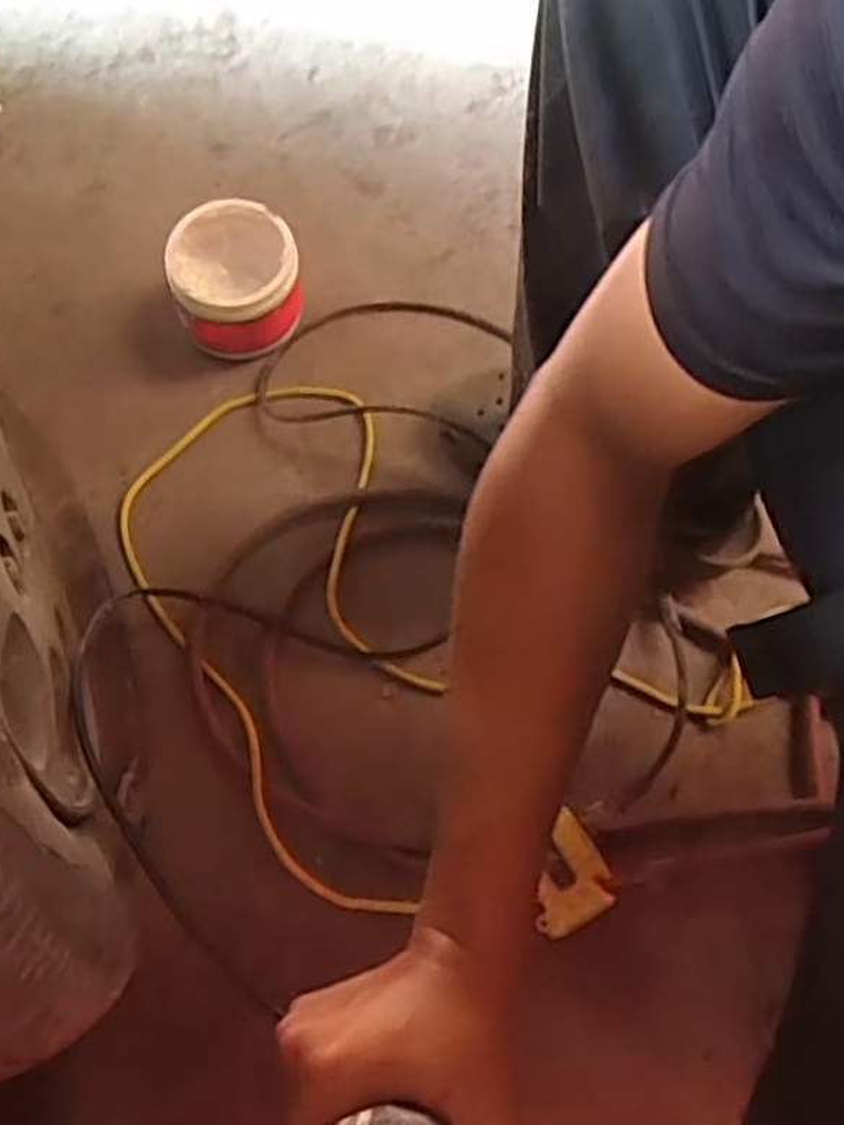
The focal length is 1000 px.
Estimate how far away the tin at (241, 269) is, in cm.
83.7
